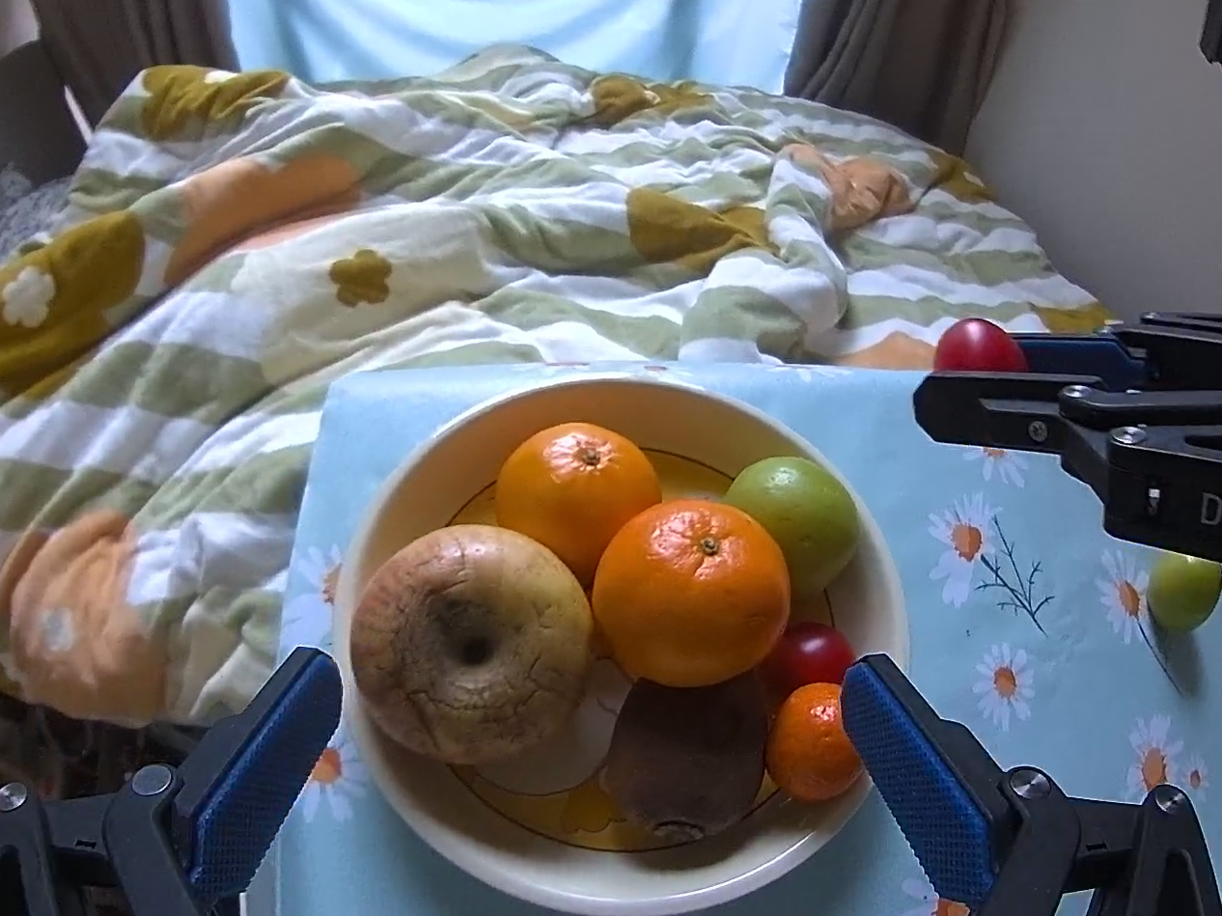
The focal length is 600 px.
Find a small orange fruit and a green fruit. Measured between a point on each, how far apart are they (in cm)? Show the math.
Small orange fruit: at (692, 584), depth ≈ 15.5 cm
Green fruit: at (799, 501), depth ≈ 19.1 cm
Difference in the image plane ≈ 4.8 cm
Depth difference = 19.1 - 15.5 = 3.6 cm
Total distance = √(difference in the image plane² + depth difference²) = √(4.8² + 3.6²) = 6.0 cm
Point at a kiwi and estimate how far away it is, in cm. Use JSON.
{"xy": [686, 749], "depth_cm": 15.8}
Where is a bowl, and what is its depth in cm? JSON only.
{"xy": [526, 823], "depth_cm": 17.2}
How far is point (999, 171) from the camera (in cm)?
96.4
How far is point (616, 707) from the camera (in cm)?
19.9
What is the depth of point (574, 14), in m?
1.03
